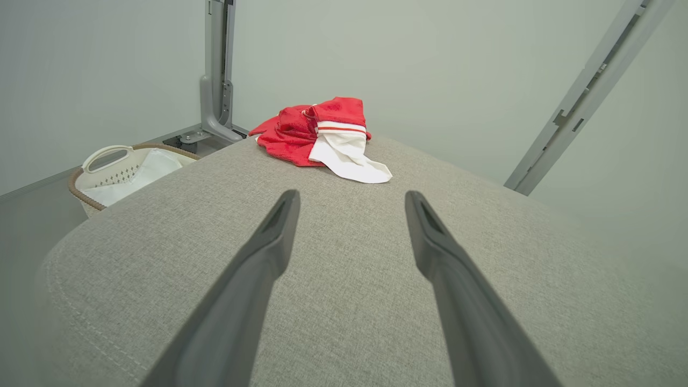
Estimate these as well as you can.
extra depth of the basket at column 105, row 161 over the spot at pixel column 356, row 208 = 11.8 in.
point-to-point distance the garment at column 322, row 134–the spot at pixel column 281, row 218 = 11.3 in.
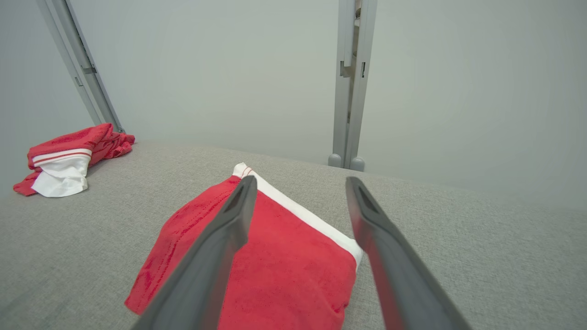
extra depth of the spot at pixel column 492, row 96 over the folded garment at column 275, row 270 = 12.4 in.
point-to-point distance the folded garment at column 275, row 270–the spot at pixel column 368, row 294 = 3.6 in.
